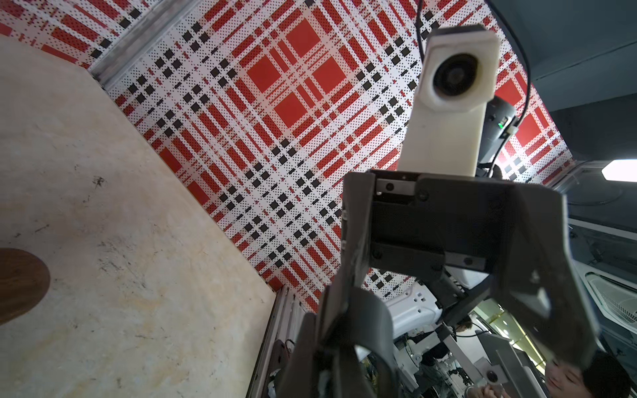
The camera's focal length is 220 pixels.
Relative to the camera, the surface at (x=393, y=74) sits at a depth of 653 millimetres.
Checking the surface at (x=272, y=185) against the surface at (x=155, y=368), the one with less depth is the surface at (x=155, y=368).
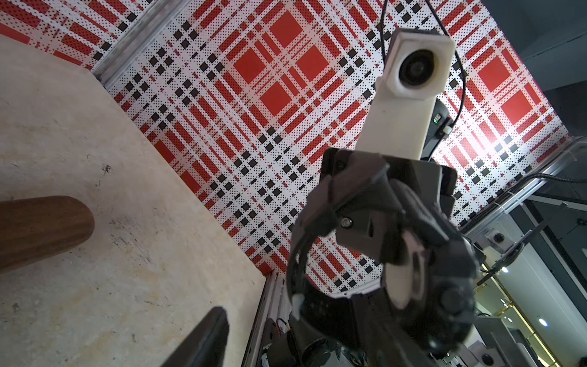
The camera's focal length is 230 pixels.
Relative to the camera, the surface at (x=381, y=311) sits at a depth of 86 millimetres.
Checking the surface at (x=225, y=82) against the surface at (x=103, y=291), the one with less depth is the surface at (x=103, y=291).
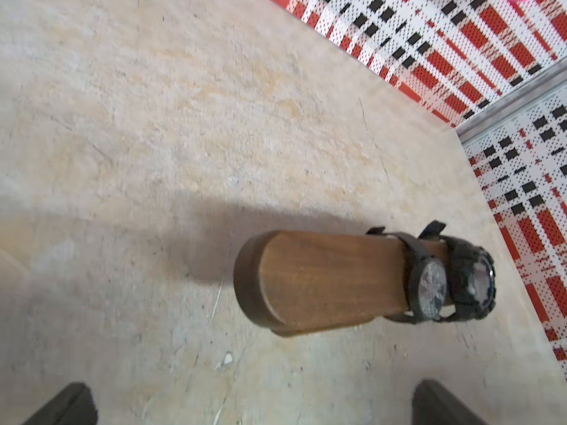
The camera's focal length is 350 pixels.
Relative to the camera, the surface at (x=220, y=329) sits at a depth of 235 millimetres.
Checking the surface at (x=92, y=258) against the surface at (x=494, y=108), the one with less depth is the surface at (x=92, y=258).
